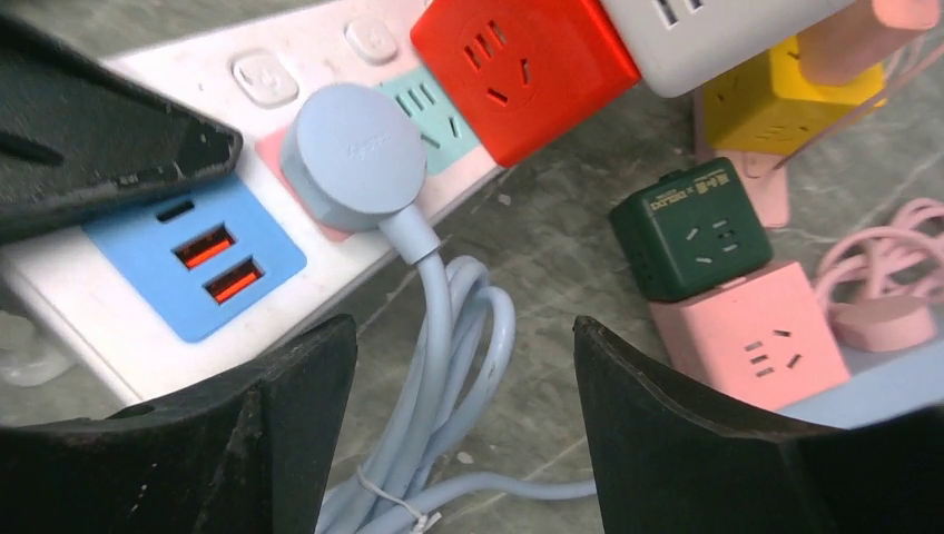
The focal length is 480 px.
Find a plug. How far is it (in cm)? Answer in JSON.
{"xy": [686, 225], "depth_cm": 23.4}
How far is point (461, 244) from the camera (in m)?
0.27
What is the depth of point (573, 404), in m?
0.27
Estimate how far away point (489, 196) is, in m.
0.28
